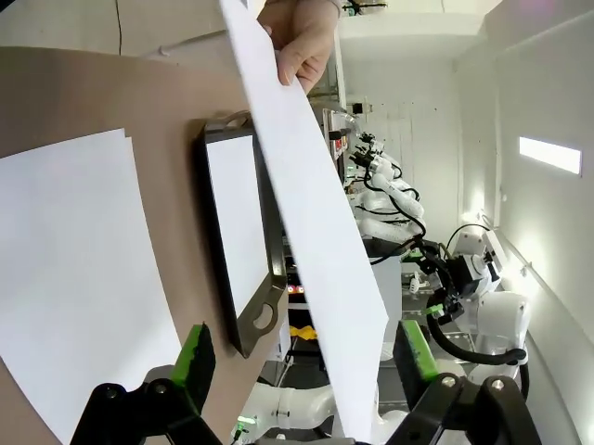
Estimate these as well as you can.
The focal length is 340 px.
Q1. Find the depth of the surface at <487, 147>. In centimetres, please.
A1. 379.6 centimetres

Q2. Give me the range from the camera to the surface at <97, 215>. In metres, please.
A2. 0.274 metres

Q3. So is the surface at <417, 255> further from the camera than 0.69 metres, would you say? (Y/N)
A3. N

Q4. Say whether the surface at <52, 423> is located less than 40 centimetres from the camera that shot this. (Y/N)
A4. Y

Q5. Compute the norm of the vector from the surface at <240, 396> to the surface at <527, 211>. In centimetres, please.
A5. 339.2 centimetres

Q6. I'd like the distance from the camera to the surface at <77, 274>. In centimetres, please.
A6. 24.5 centimetres

